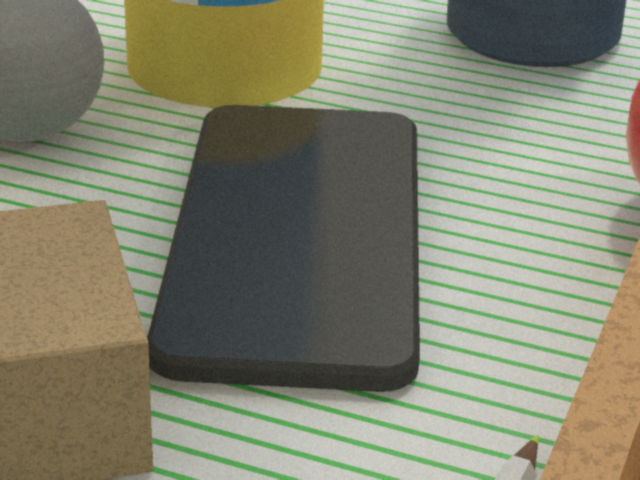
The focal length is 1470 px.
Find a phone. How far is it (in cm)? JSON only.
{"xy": [294, 253], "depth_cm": 44.4}
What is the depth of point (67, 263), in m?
0.376
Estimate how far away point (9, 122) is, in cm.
49.2
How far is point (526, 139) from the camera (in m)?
0.529
